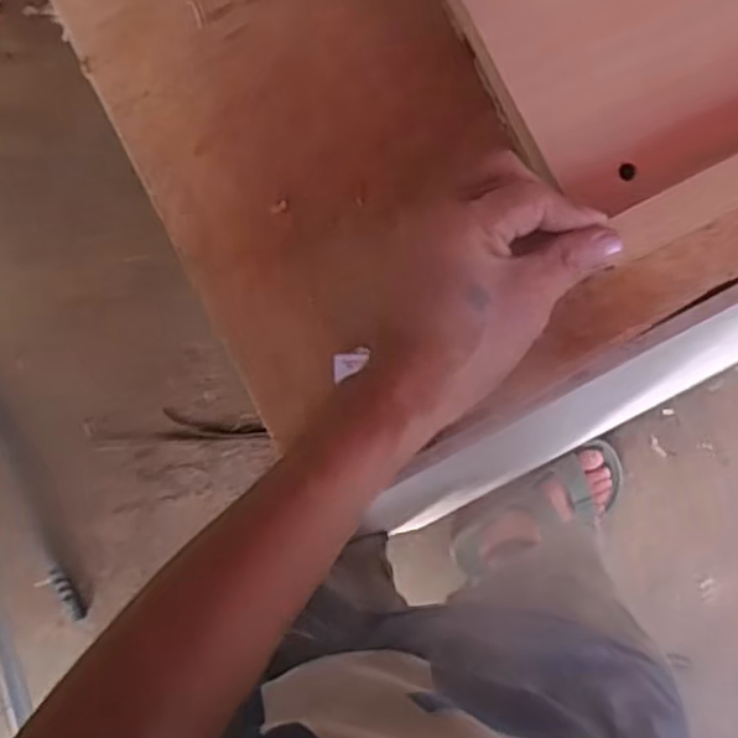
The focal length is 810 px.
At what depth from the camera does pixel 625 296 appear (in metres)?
0.423

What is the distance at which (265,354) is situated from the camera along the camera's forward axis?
0.450 meters

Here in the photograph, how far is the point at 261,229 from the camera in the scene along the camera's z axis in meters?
0.448

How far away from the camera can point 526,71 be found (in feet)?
1.315

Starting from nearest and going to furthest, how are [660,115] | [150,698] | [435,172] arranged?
1. [150,698]
2. [660,115]
3. [435,172]

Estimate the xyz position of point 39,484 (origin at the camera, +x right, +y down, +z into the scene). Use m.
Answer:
(-0.526, 0.184, 1.283)

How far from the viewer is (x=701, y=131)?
390mm

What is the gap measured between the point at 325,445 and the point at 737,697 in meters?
1.212

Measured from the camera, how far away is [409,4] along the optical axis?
0.436 meters

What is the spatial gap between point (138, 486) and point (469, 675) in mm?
905

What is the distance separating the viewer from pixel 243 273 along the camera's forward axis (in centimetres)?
44.9

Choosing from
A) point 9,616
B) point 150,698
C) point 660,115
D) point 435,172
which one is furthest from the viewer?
point 9,616

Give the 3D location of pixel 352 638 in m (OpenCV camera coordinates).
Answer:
(-0.011, 0.176, 0.539)

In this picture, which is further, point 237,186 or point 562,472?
point 562,472

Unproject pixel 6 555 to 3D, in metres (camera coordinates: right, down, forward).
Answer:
(-0.555, 0.285, 1.234)

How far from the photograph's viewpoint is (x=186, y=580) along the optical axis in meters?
0.328

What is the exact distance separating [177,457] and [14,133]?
0.591 meters

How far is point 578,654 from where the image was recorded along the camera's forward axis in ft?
1.787

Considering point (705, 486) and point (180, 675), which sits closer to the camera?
point (180, 675)

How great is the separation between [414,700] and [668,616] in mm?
1023

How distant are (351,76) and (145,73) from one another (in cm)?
11.6

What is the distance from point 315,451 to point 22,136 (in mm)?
1157

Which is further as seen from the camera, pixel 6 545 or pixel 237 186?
pixel 6 545
